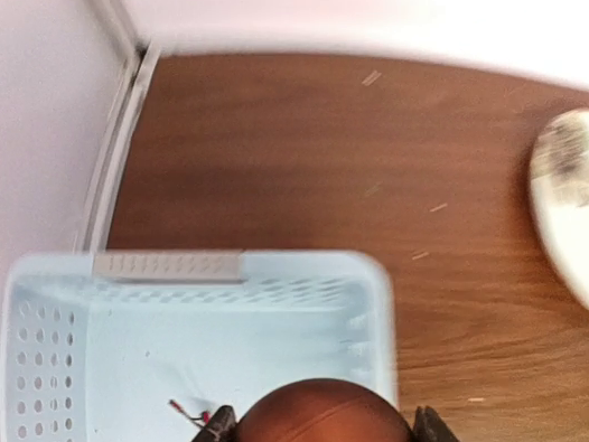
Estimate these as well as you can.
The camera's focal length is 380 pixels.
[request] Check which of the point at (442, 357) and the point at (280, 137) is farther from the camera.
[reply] The point at (280, 137) is the more distant one.
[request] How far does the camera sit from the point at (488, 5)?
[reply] Depth: 273 millimetres.
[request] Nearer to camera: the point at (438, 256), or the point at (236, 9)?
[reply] The point at (438, 256), I think.
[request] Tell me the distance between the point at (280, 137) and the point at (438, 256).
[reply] Just about 158 millimetres.
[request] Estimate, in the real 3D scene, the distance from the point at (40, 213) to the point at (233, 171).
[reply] Around 172 millimetres, point to point.
